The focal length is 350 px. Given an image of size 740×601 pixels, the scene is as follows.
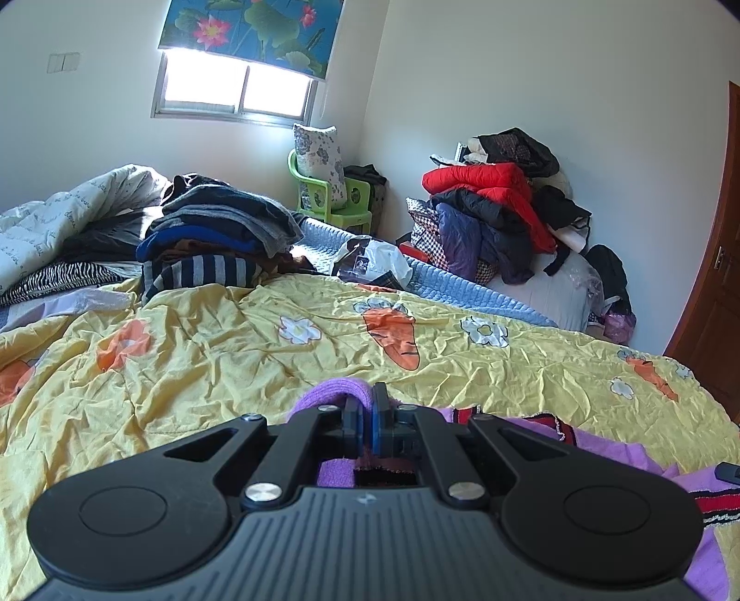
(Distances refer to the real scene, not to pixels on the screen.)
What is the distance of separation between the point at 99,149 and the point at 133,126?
0.219 meters

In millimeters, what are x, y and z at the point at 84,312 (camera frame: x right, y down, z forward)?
(-434, 9, 404)

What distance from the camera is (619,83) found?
4.286 feet

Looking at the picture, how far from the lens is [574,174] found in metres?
1.687

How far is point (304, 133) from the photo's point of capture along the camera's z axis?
183.0 cm

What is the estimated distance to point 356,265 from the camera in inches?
30.35

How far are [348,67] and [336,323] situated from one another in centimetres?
247.3

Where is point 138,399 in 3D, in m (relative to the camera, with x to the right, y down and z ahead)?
(-0.235, 0.096, 0.292)

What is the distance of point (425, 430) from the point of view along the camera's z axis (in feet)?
0.282

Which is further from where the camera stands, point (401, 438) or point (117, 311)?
point (117, 311)

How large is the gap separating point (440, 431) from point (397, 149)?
2.655 m

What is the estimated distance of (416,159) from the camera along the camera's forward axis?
234.5cm

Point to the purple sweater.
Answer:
(614, 456)

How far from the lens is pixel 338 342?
0.485m

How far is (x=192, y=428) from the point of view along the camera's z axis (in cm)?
29.1

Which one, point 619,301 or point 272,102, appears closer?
point 619,301

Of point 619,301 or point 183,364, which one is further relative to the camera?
point 619,301

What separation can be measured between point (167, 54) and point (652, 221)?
284.6 centimetres
